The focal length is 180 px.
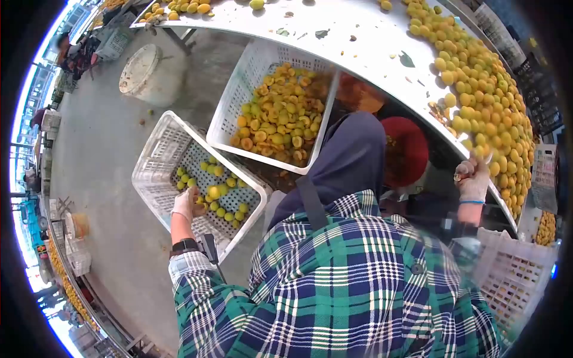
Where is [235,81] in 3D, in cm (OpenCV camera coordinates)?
(-19.7, -34.0, 57.9)

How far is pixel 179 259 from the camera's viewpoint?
0.927ft

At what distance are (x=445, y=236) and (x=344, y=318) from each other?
30.7 cm

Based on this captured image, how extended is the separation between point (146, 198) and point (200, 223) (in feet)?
0.935

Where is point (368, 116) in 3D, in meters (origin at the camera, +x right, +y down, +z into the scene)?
(0.162, -0.124, 0.342)

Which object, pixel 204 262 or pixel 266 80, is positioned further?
pixel 266 80

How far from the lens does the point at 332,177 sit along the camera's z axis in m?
0.340

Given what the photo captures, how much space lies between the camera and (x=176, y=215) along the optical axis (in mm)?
381

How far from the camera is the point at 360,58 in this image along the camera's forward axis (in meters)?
0.408

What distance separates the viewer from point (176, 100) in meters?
0.879

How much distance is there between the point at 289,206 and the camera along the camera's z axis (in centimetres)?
37.5

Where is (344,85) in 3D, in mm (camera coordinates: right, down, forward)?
(198, -330, 586)

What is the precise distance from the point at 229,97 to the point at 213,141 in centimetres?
17.0

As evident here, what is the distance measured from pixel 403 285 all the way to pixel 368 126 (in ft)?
0.924

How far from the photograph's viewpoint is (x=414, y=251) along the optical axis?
168 mm

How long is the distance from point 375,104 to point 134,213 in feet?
4.735

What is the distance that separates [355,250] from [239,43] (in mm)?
1142

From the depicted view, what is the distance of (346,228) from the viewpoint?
218mm

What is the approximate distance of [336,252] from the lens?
0.183 meters
